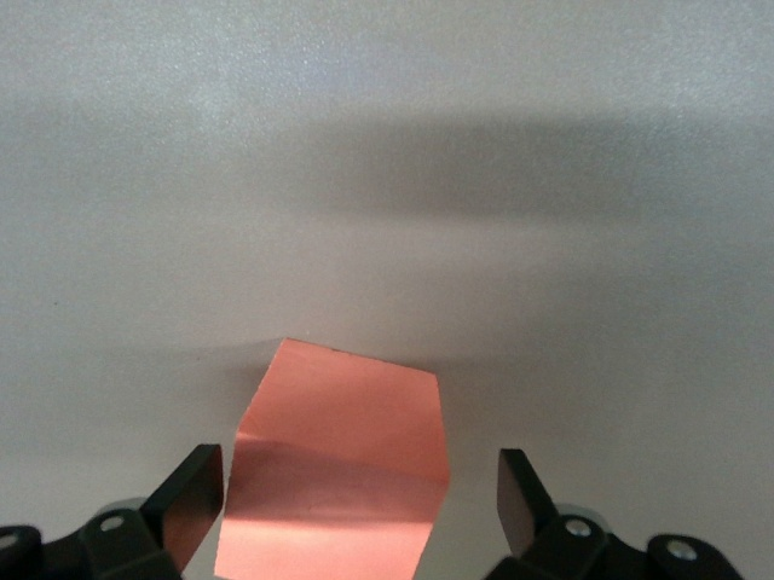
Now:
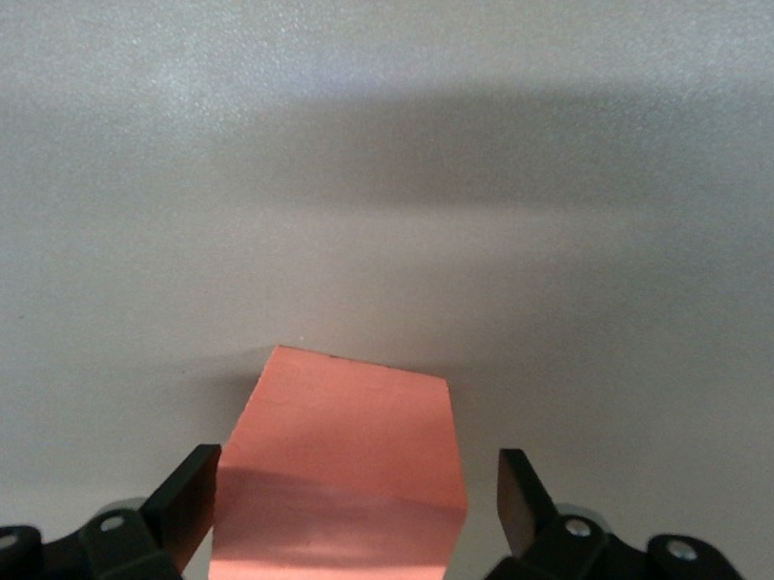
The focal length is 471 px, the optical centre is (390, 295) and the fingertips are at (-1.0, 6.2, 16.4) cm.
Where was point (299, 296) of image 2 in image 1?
[307, 294]
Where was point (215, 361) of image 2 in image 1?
[229, 350]
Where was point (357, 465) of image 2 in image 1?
[356, 441]
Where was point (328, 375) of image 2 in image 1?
[330, 365]
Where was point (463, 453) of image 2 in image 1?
[450, 441]
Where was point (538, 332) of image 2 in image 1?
[521, 334]
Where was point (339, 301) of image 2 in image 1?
[342, 300]
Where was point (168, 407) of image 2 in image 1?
[183, 391]
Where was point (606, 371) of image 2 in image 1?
[584, 371]
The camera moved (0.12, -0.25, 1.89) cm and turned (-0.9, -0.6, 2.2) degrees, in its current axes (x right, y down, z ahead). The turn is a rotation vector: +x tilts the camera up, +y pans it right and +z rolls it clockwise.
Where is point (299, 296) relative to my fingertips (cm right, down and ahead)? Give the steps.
In image 1: (307, 294)
Lens distortion: small
Corrected for the turn = (307, 294) rotated by (0.9, 0.6, -2.2) degrees = (312, 290)
Disparity in x = 312 - 299 = 13 px
Pixels from centre = 312 - 390 = -78 px
Depth = (focal length * move right - pixels from centre * move ahead) / disparity = (471 * 0.12 - (-78) * 1.89) / 13 = (56.52 - (-147.42)) / 13 = 203.94 / 13 = 15.7 cm
Right of the camera = (x - centre x) * depth / focal length = (299 - 390) * 15.7 / 471 = -3.0 cm
Down from the camera = (y - centre y) * depth / focal length = (296 - 295) * 15.7 / 471 = 0.0 cm
From the fingertips = (right, down, depth) - fingertips = (-3.0, 0.0, 15.7) - (-1.0, 6.2, 16.4) = (-2.0, -6.2, -0.7) cm
Would closing now pinch that exact spot? no
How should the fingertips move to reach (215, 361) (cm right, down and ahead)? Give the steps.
In image 1: (229, 350)
Lens distortion: small
Corrected for the turn = (229, 350) rotated by (0.9, 0.6, -2.2) degrees = (237, 348)
Disparity in x = 237 - 215 = 22 px
Pixels from centre = 237 - 390 = -153 px
Depth = (focal length * move right - pixels from centre * move ahead) / disparity = (471 * 0.12 - (-153) * 1.89) / 22 = (56.52 - (-289.17)) / 22 = 345.69 / 22 = 15.7 cm
Right of the camera = (x - centre x) * depth / focal length = (215 - 390) * 15.7 / 471 = -5.8 cm
Down from the camera = (y - centre y) * depth / focal length = (361 - 295) * 15.7 / 471 = 2.2 cm
From the fingertips = (right, down, depth) - fingertips = (-5.8, 2.2, 15.7) - (-1.0, 6.2, 16.4) = (-4.8, -4.0, -0.7) cm
Would closing now pinch that exact spot? no
